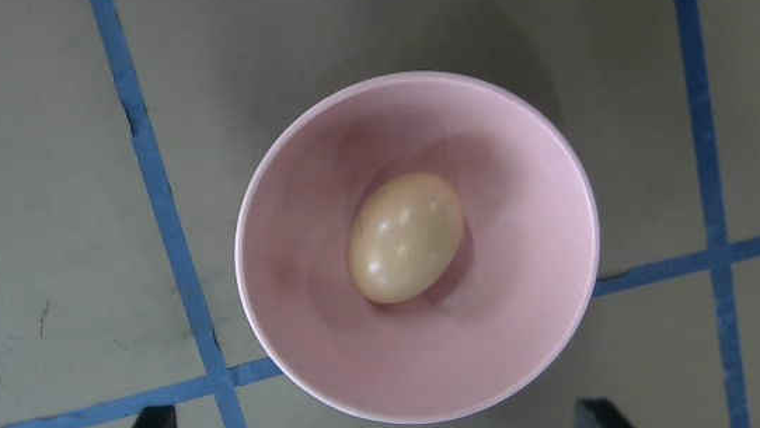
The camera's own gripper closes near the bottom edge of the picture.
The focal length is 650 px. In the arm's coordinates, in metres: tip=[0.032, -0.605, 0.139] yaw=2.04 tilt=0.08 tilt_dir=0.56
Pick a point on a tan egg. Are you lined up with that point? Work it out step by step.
Tan egg: at (407, 230)
Going straight down, the gripper lands at: (346, 269)
Error right in the image ≈ 0.024 m
Error up in the image ≈ 0.019 m
Image right, in the arm's axes = (cos(yaw), sin(yaw)) = (cos(2.04), sin(2.04)) = (-0.452, 0.892)
Image up, in the arm's axes = (-sin(yaw), cos(yaw)) = (-0.892, -0.452)
Move = error right * image right + error up * image up = 0.024 * (-0.452, 0.892) + 0.019 * (-0.892, -0.452) = (-0.028, 0.013) m
New position = tip + move = (0.032, -0.605) + (-0.028, 0.013) = (0.004, -0.592) m
Distance to move = sqrt((-0.028)^2 + 0.013^2) = 0.031 m
Lined up (within 0.02 m)? 0.031 >= 0.02, so no
